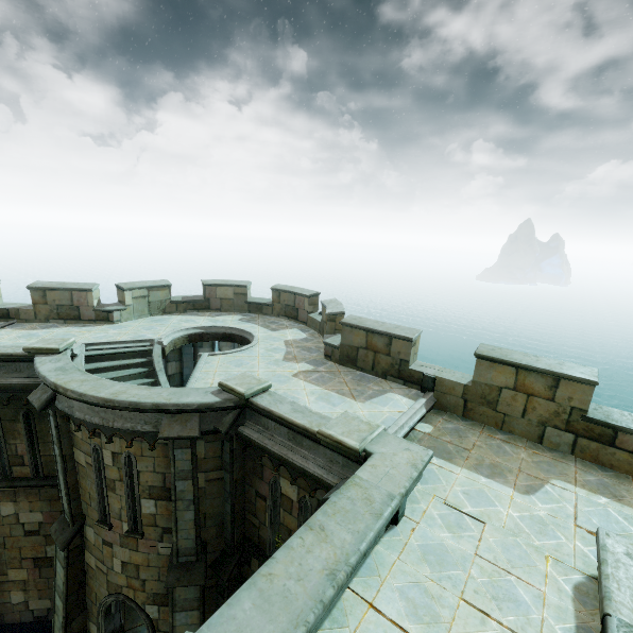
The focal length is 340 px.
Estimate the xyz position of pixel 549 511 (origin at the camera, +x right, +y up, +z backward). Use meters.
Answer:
(4.04, -3.41, -5.89)

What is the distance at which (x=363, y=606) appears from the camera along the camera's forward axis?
4.10 m

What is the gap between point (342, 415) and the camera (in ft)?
23.9

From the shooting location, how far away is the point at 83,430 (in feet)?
28.8

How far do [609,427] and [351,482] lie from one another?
5.78 metres

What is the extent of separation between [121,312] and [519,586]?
14802 mm

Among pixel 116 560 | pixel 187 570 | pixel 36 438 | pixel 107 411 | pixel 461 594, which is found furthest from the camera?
pixel 36 438

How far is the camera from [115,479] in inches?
342

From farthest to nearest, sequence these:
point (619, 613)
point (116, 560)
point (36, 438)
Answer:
point (36, 438) → point (116, 560) → point (619, 613)

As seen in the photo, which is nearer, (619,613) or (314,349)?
(619,613)

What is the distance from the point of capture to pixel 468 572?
183 inches

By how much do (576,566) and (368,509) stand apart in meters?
3.09

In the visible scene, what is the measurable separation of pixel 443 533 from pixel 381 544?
1.05 meters

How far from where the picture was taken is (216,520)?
9.10 meters

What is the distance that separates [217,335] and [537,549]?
40.0 feet

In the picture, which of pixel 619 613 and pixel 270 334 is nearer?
pixel 619 613

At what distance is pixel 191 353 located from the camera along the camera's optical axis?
1669cm

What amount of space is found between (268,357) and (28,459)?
8508 mm

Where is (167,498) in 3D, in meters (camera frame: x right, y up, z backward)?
(-3.91, -4.80, -8.68)

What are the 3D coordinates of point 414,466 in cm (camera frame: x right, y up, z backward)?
(171, -265, -590)

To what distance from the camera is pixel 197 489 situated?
27.4ft

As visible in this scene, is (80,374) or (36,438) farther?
(36,438)

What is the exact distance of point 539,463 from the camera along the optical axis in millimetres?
7179
